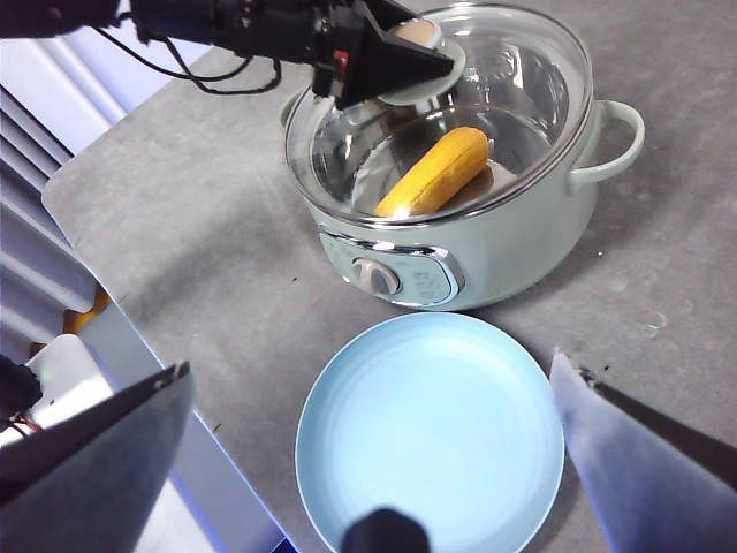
- Can you work out the 3D position of the corn relative to the camera? Please use x right, y down, z forward and give the numbers in inches.
= (2.6, -3.9, 17.4)
- The lid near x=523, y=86's position minus the fingertip position, in camera axes x right, y down, z forward, units of inches: what is it?
= (4.9, -7.4, 12.3)
- How is the knob positioned relative to the camera? Give its x, y, z in inches, where the axes are x right, y down, z forward.
= (0.0, 0.1, 15.5)
